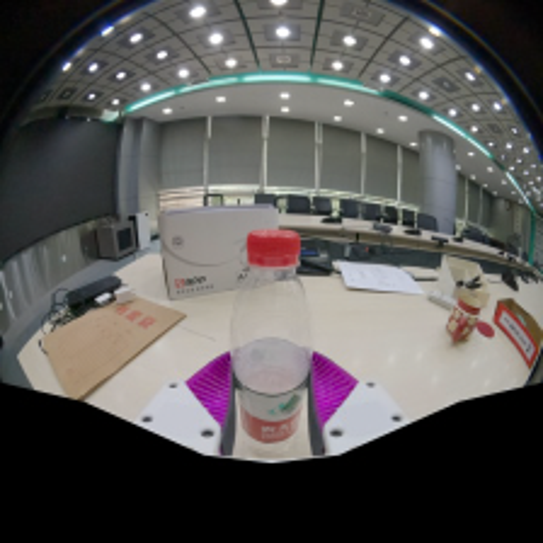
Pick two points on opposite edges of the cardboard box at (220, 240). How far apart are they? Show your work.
Real span ~ 21.4 cm
Edges: (216, 207), (226, 289)
Span in pixels = sqrt((226 - 216)**2 + (289 - 207)**2) = 83 px
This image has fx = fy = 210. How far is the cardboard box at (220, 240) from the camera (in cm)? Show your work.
Depth = focal length * real span / span in pixels = 210 * 21.4 / 83 = 54.1 cm
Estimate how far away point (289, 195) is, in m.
4.537
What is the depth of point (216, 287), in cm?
54.5
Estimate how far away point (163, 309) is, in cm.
44.9
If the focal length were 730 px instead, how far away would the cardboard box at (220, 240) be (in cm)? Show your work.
Depth = focal length * real span / span in pixels = 730 * 21.4 / 83 = 188.2 cm
